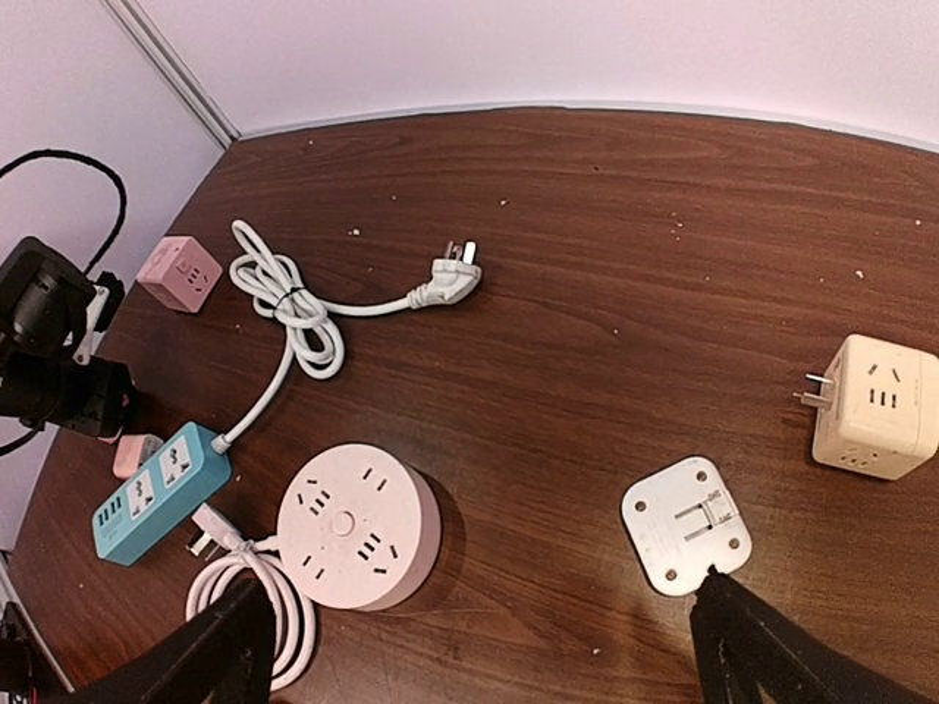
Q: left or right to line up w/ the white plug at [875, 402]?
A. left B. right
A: B
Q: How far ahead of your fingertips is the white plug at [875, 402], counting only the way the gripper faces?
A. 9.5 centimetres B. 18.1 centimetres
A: A
